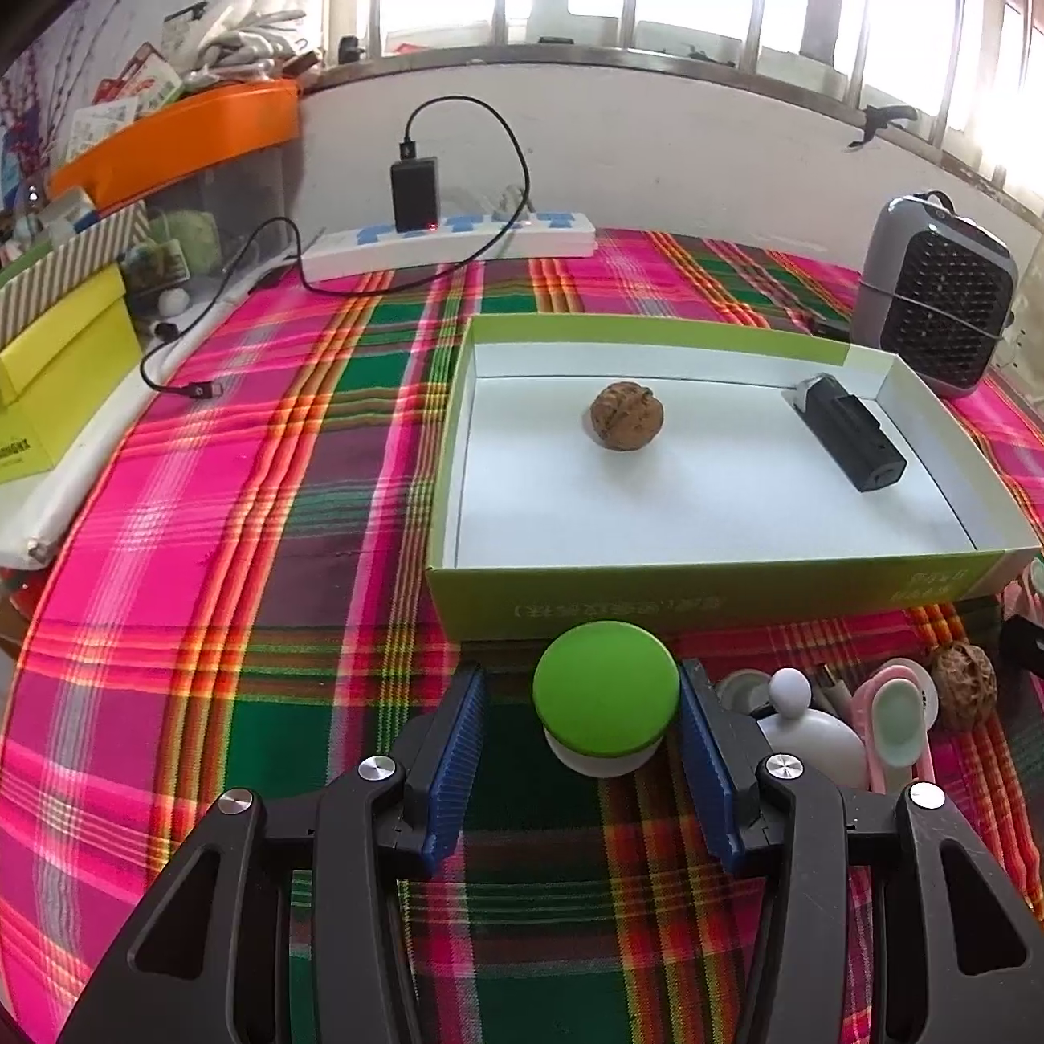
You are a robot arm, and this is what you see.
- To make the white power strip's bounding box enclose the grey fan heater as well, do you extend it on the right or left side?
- right
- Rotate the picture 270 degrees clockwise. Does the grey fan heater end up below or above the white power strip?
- above
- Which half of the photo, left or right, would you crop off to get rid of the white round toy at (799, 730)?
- right
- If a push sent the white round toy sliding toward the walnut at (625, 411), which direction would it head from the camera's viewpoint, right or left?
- left
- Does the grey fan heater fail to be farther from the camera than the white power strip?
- yes
